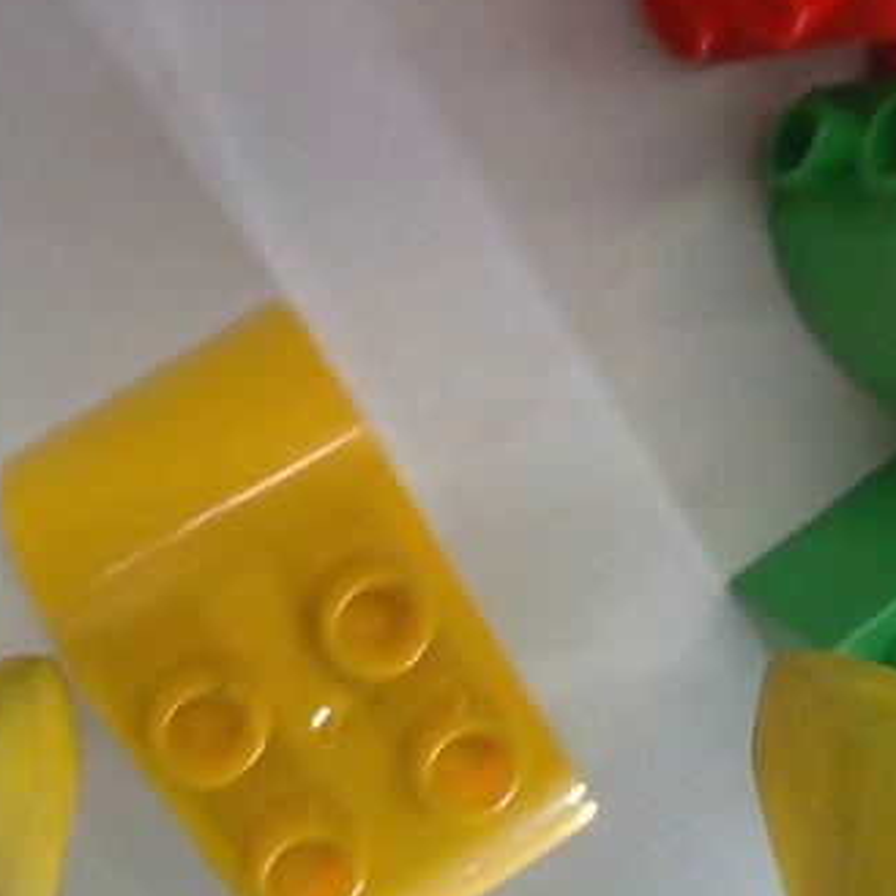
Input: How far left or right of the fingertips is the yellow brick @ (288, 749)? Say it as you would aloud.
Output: One centimetre to the left.
